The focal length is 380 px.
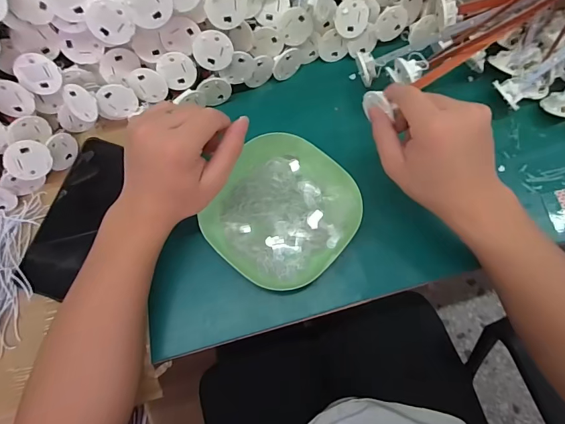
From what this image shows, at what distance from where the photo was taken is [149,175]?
0.965 feet

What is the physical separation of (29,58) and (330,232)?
0.321m

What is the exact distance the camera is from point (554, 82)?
416 millimetres

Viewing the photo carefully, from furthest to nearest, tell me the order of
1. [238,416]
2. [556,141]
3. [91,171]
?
[238,416] > [91,171] > [556,141]

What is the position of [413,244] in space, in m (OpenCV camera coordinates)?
(0.129, 0.032, 0.370)

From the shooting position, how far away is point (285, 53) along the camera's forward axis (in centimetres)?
41.1

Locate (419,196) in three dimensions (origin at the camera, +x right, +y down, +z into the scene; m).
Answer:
(0.118, -0.013, 0.322)

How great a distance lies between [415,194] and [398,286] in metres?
0.099

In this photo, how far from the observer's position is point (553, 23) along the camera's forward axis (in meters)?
0.428

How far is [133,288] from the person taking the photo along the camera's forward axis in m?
0.311

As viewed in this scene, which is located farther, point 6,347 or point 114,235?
point 6,347

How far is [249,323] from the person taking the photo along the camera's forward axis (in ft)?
1.184

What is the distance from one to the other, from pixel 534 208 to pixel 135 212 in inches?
15.44

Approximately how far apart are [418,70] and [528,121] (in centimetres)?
15.7

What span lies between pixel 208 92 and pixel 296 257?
0.654 ft

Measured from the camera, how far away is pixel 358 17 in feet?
1.330

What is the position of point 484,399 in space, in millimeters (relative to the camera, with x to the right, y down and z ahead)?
(550, 509, 1020)

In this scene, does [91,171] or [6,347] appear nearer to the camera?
[6,347]

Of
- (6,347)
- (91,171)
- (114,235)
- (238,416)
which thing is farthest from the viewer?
(238,416)

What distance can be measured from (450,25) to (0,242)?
514mm

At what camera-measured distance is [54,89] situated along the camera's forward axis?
0.365m

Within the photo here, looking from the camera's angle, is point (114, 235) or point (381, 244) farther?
point (381, 244)

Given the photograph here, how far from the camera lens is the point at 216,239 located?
0.377m
